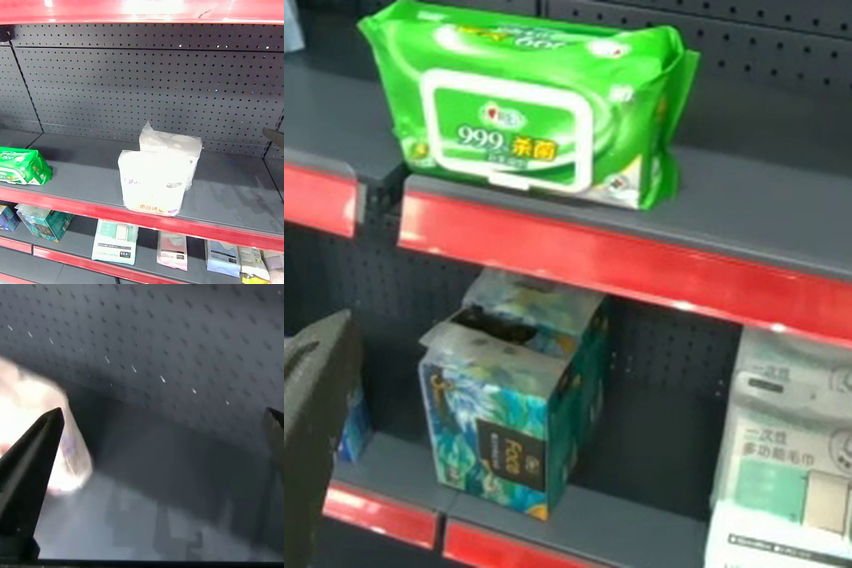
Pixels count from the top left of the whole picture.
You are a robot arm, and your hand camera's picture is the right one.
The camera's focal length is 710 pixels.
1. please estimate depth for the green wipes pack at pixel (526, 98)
The green wipes pack at pixel (526, 98) sits about 42.4 cm away.
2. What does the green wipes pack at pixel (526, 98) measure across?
Probably around 10.6 cm.
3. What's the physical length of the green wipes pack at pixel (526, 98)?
Estimated 18.9 cm.
